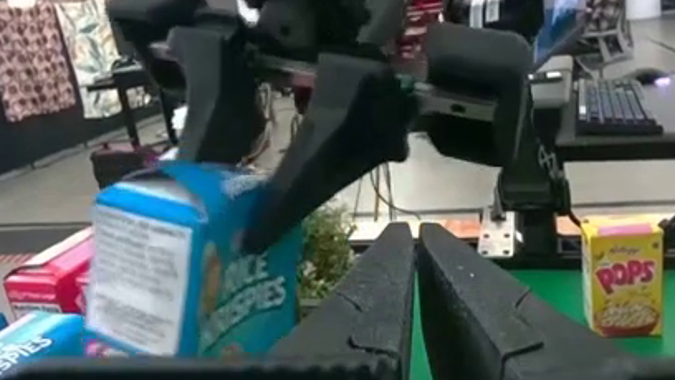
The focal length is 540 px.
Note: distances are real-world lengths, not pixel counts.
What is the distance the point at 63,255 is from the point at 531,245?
1.967ft

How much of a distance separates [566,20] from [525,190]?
0.668 m

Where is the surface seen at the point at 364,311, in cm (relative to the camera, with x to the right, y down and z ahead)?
(0.4, 1.5, 6.9)

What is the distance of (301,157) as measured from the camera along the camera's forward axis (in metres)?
0.195

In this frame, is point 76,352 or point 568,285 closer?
point 76,352

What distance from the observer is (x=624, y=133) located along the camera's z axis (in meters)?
1.032

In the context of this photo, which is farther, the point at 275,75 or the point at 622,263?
the point at 622,263

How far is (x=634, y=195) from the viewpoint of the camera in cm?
274.1

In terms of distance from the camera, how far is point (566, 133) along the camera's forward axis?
1.111 meters

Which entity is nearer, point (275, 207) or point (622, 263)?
point (275, 207)

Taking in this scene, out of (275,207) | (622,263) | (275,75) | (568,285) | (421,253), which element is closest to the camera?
(421,253)

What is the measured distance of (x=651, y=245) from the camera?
0.535 metres

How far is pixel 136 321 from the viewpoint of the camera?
169 millimetres

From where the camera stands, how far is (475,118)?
20.2 centimetres

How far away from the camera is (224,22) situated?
0.230m

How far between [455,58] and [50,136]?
589.2 cm

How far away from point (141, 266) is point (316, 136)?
0.241 ft

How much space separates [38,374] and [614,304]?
24.46 inches

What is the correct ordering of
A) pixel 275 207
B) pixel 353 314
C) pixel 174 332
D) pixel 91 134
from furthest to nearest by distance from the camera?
pixel 91 134
pixel 275 207
pixel 174 332
pixel 353 314

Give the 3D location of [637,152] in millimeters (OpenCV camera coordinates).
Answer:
(599, -74, 1032)

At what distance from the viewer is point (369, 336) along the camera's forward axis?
0.063 metres

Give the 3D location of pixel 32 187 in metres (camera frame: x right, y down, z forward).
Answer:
(-2.592, -0.030, 4.686)

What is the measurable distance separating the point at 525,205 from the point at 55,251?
56.1cm
